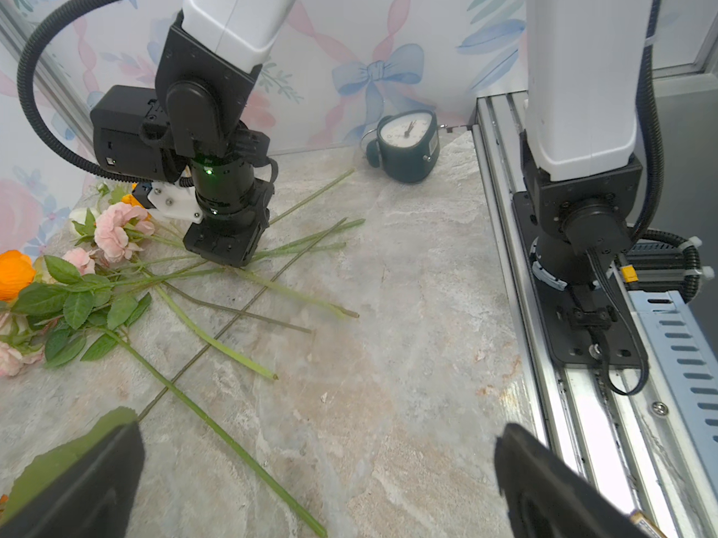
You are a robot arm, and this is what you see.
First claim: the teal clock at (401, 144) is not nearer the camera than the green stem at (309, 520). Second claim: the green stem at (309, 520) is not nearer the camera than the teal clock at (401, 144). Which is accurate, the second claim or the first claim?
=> The first claim
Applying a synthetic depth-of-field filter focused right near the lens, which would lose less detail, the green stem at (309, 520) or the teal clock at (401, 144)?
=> The green stem
